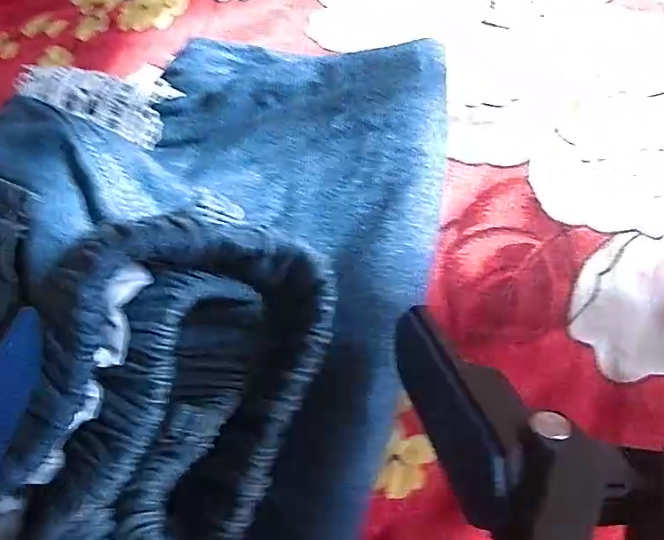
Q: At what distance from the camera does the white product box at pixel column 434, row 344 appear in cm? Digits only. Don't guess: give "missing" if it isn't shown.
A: missing
Q: How far apart are the spot at pixel column 17, row 462 and the spot at pixel column 374, row 44 in real space, point to point in cm? Digits only.
A: 19.7
Q: distance from the spot at pixel column 43, row 357 to the spot at pixel column 500, row 126 in cm? Digits only.
A: 15.8
Q: Find any waistband. Give the pixel, then the depth in cm. Don't guess: give "missing" if it isn't shown.
A: column 188, row 386, 12.6 cm
